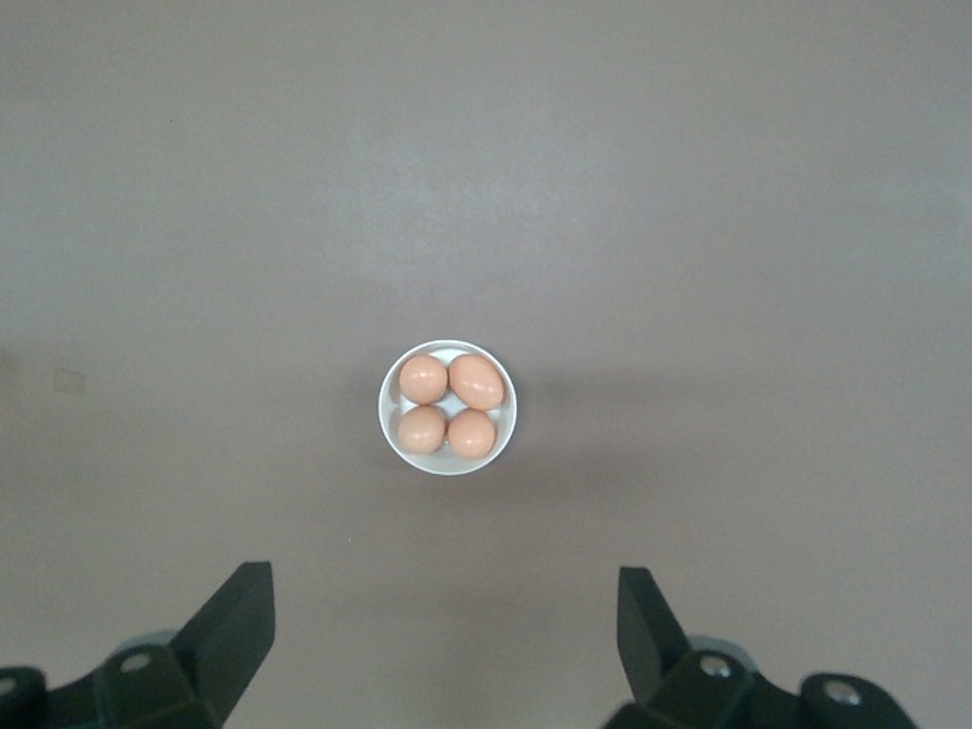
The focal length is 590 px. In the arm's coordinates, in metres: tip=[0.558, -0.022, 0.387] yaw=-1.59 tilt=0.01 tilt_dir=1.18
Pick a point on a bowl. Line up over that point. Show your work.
Bowl: at (444, 462)
Spot straight below the gripper: (476, 391)
Offset right in the image: about -0.030 m
Offset up in the image: about -0.065 m
Image right, in the arm's axes = (cos(yaw), sin(yaw)) = (cos(-1.59), sin(-1.59)) = (-0.019, -1.000)
Image up, in the arm's axes = (-sin(yaw), cos(yaw)) = (1.000, -0.019)
Move = offset right * image right + offset up * image up = -0.030 * (-0.019, -1.000) + (-0.065) * (1.000, -0.019) = (-0.064, 0.031) m
Goal = tip + move = (0.558, -0.022) + (-0.064, 0.031) = (0.494, 0.009) m
Length of the move = sqrt((-0.064)^2 + 0.031^2) = 0.071 m
Lined up before the move (within 0.02 m)? 0.071 >= 0.02, so no
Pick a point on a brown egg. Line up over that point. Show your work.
Brown egg: at (474, 378)
Spot straight below the gripper: (476, 391)
Offset right in the image: about -0.002 m
Offset up in the image: about 0.011 m
Image right, in the arm's axes = (cos(yaw), sin(yaw)) = (cos(-1.59), sin(-1.59)) = (-0.019, -1.000)
Image up, in the arm's axes = (-sin(yaw), cos(yaw)) = (1.000, -0.019)
Move = offset right * image right + offset up * image up = -0.002 * (-0.019, -1.000) + 0.011 * (1.000, -0.019) = (0.011, 0.002) m
Goal = tip + move = (0.558, -0.022) + (0.011, 0.002) = (0.569, -0.020) m
Length of the move = sqrt(0.011^2 + 0.002^2) = 0.011 m
Lined up before the move (within 0.02 m)? 0.011 < 0.02, so yes
